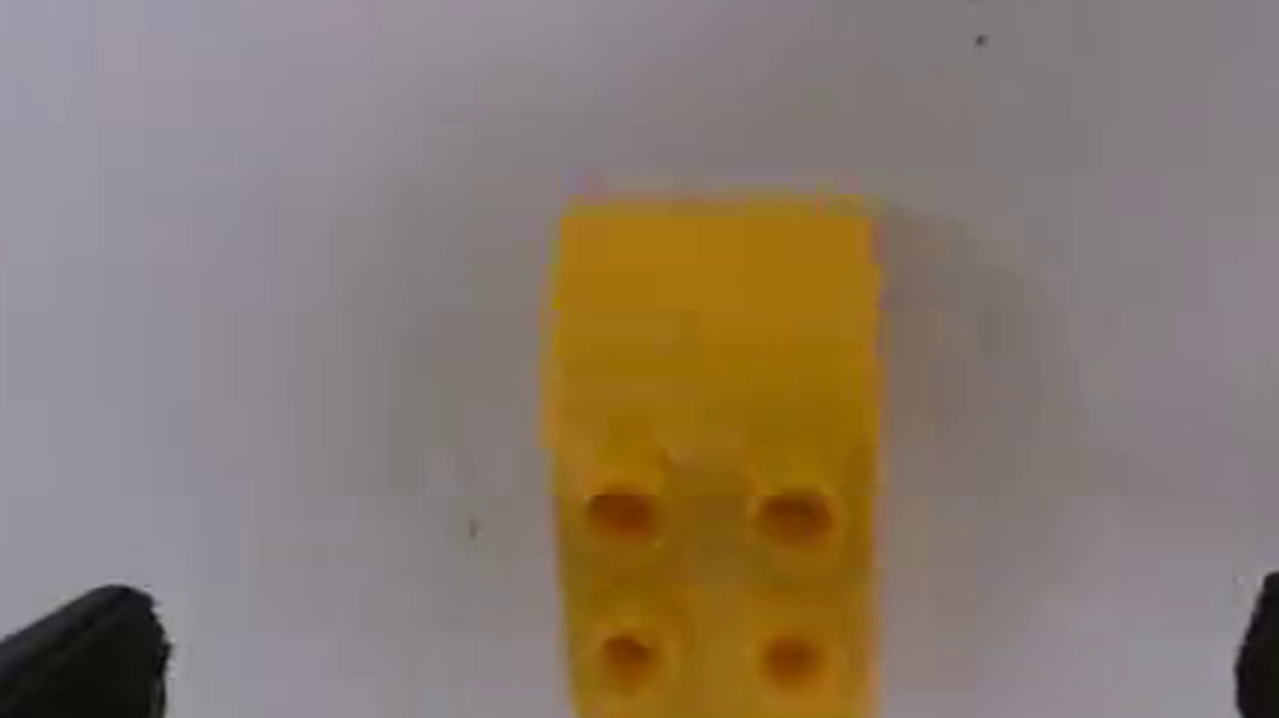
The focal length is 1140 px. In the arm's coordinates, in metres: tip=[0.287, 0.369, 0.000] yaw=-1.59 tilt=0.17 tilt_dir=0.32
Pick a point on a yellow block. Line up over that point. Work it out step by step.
Yellow block: at (716, 461)
Going straight down, the gripper lands at: (717, 595)
Error right in the picture ≈ 0.001 m
Error up in the picture ≈ 0.014 m
Picture right, in the arm's axes = (cos(yaw), sin(yaw)) = (cos(-1.59), sin(-1.59)) = (-0.019, -1.000)
Picture up, in the arm's axes = (-sin(yaw), cos(yaw)) = (1.000, -0.019)
Move = error right × picture right + error up × picture up = 0.001 × (-0.019, -1.000) + 0.014 × (1.000, -0.019) = (0.014, -0.001) m
New position = tip + move = (0.287, 0.369) + (0.014, -0.001) = (0.301, 0.368) m
Length of the move = √(0.014² + (-0.001)²) = 0.014 m
Lined up before moving (within 0.02 m)? 0.014 < 0.02, so yes
